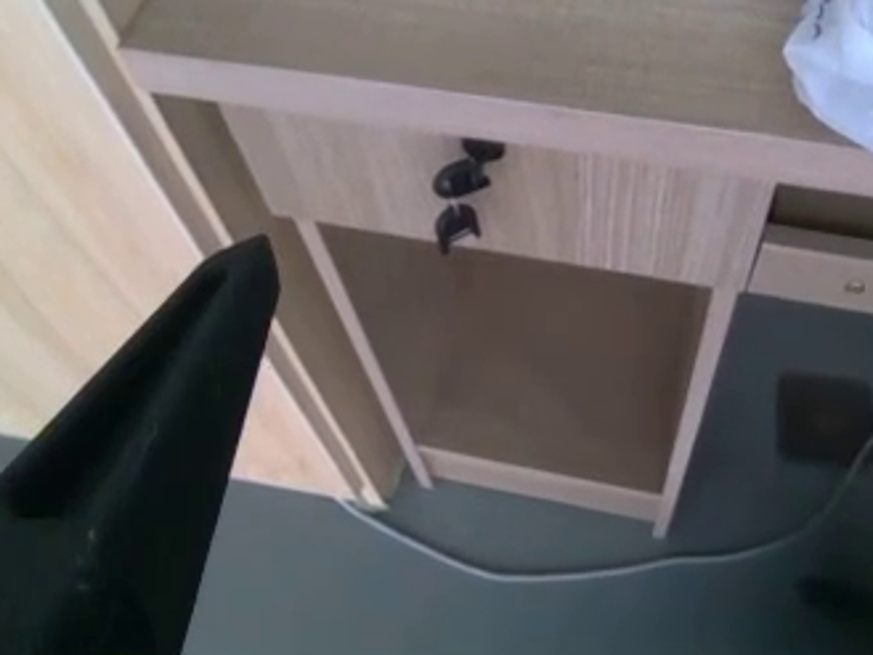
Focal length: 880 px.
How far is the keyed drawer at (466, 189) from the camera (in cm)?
45.4
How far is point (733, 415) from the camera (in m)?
1.00
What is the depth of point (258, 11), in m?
0.40
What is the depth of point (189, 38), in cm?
39.2
